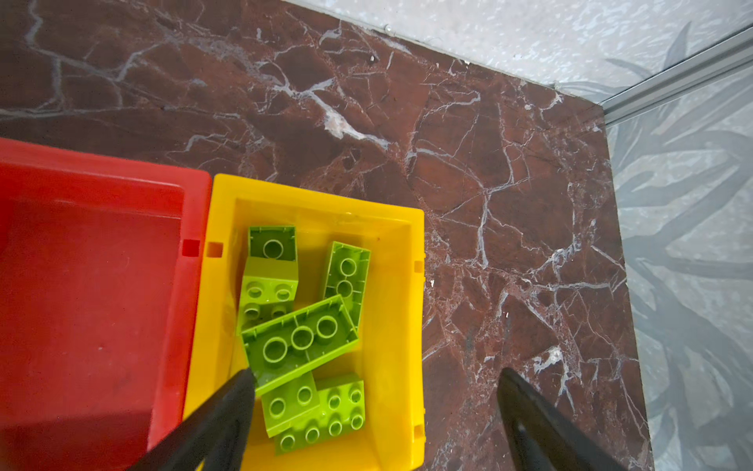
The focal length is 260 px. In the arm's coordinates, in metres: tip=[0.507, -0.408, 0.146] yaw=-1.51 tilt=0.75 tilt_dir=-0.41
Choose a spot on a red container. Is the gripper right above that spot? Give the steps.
Red container: at (93, 285)
Going straight down, the gripper lands at: (324, 346)
Offset right in the picture ≈ -0.133 m
Offset up in the picture ≈ 0.034 m
Picture right, in the arm's axes = (cos(yaw), sin(yaw)) = (cos(-1.51), sin(-1.51)) = (0.061, -0.998)
Picture up, in the arm's axes = (-sin(yaw), cos(yaw)) = (0.998, 0.061)
Move = offset right * picture right + offset up * picture up = -0.133 * (0.061, -0.998) + 0.034 * (0.998, 0.061) = (0.026, 0.135) m
New position = tip + move = (0.507, -0.408) + (0.026, 0.135) = (0.533, -0.273) m
Length of the move = sqrt(0.026^2 + 0.135^2) = 0.137 m
Lined up (within 0.02 m)? 0.137 >= 0.02, so no
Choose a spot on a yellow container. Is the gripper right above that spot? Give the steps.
Yellow container: at (401, 311)
Going straight down, the gripper lands at: (324, 346)
Offset right in the picture ≈ 0.045 m
Offset up in the picture ≈ 0.018 m
Picture right, in the arm's axes = (cos(yaw), sin(yaw)) = (cos(-1.51), sin(-1.51)) = (0.061, -0.998)
Picture up, in the arm's axes = (-sin(yaw), cos(yaw)) = (0.998, 0.061)
Move = offset right * picture right + offset up * picture up = 0.045 * (0.061, -0.998) + 0.018 * (0.998, 0.061) = (0.021, -0.044) m
New position = tip + move = (0.507, -0.408) + (0.021, -0.044) = (0.528, -0.452) m
Length of the move = sqrt(0.021^2 + (-0.044)^2) = 0.049 m
Lined up (within 0.02 m)? 0.049 >= 0.02, so no
